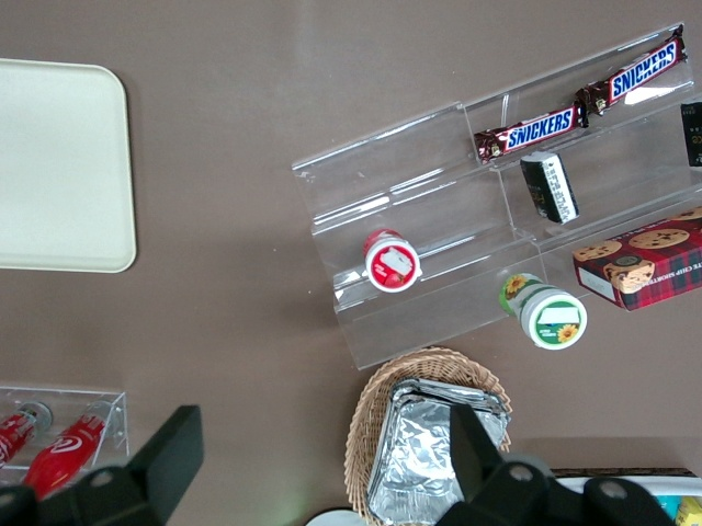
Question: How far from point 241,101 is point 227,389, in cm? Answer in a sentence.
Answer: The real-world distance between point 227,389 and point 241,101 is approximately 40.2 cm.

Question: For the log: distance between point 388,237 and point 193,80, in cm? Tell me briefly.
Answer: The distance separating point 388,237 and point 193,80 is roughly 31.7 cm.

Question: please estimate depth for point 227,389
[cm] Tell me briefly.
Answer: The camera sees point 227,389 at a depth of 63.9 cm.

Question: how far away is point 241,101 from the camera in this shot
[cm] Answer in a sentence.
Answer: The distance between the camera and point 241,101 comes out to 54.3 cm.

